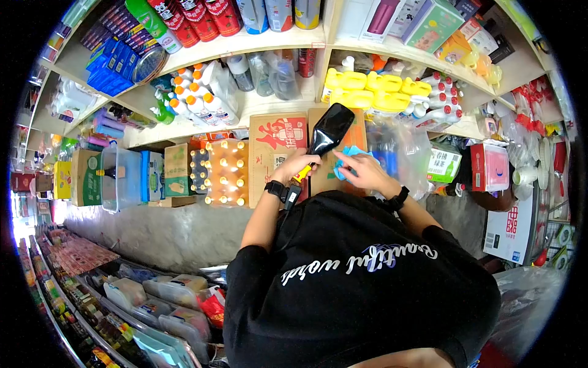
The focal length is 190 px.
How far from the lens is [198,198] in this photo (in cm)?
135.9

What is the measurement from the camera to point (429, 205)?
1178 mm

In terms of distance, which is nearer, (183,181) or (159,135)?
(159,135)

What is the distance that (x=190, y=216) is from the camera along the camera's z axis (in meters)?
1.33

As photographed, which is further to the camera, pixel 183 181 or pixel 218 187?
pixel 183 181

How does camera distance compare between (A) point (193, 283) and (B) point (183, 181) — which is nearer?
(B) point (183, 181)

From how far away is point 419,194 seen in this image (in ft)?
1.77

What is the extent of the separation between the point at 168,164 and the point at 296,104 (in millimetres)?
779

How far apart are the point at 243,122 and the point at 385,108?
0.57 metres

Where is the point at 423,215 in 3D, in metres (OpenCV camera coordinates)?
(0.308, 0.078, 0.377)

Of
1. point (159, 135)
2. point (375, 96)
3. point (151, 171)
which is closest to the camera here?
point (375, 96)

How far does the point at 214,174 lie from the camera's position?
73.8cm

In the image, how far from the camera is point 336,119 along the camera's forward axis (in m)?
0.50

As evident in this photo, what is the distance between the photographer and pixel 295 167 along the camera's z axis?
0.50 meters

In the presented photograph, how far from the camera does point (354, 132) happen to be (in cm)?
57.0

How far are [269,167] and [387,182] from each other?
34.8 cm

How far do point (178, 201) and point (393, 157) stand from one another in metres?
1.29

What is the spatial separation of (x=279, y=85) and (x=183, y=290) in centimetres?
134.5

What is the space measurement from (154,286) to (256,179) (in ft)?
4.11

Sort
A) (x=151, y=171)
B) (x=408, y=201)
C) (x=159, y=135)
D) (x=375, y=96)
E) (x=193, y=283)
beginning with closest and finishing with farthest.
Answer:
1. (x=408, y=201)
2. (x=375, y=96)
3. (x=159, y=135)
4. (x=151, y=171)
5. (x=193, y=283)

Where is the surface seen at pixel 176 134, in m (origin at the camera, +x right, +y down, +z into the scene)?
(-0.575, -0.238, 0.746)

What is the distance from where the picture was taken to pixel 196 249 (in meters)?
1.31

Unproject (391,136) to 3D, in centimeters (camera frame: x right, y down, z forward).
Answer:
(36.6, -18.3, 63.9)
